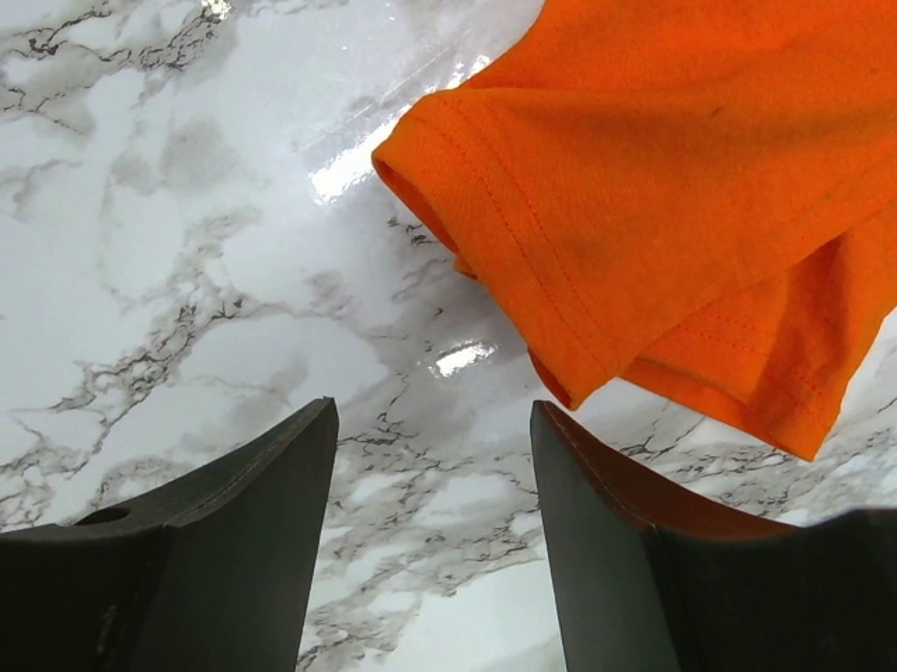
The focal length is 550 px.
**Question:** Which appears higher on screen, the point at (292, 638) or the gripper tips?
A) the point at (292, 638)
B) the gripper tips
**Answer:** B

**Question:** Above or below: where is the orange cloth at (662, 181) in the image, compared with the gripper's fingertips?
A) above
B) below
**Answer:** A

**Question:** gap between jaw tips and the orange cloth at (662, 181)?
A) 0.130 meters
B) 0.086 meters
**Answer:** B

